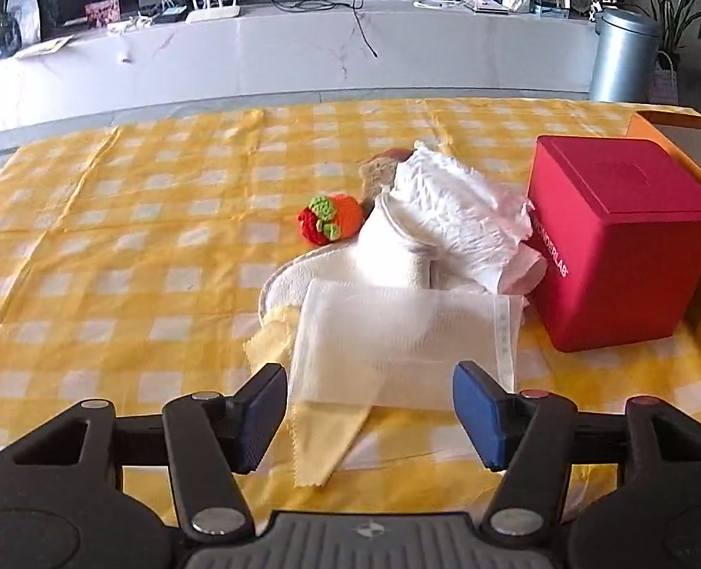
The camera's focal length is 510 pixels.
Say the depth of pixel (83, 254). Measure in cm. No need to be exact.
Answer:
44 cm.
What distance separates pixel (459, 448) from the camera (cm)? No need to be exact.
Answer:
29 cm.
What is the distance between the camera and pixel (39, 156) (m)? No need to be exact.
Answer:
0.60 m.
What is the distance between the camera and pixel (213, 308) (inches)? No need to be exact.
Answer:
15 in.
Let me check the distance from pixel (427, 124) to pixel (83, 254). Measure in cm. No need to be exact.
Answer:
44 cm.
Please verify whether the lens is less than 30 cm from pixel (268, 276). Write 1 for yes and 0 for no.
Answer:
0
